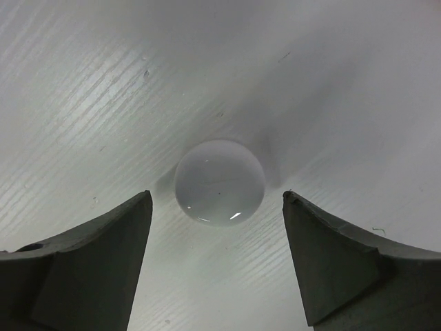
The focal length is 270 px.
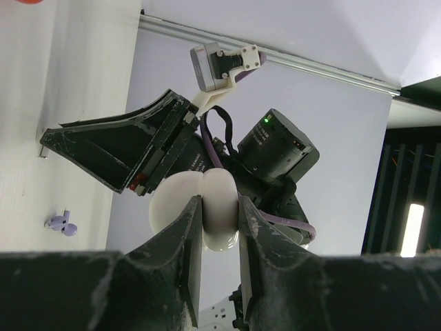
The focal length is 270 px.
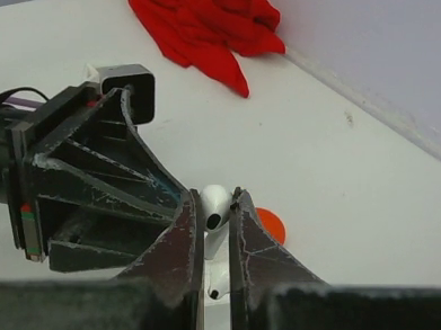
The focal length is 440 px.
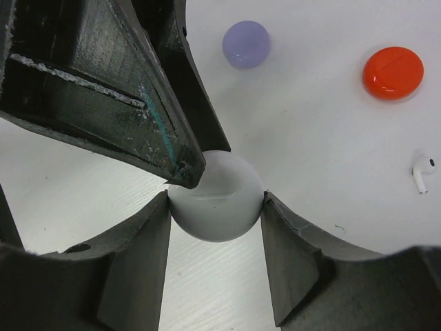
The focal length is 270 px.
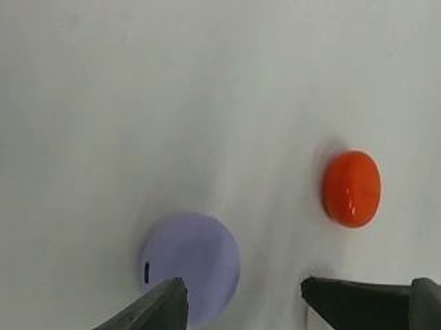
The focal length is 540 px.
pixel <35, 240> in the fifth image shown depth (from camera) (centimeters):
20.2
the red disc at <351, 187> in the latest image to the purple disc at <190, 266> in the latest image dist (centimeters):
13.2
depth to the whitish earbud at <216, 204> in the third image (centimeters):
13.0
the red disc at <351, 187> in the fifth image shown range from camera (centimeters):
32.3
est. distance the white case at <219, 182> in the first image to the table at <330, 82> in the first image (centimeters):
7.7
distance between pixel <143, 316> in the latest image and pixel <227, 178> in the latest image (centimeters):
16.0
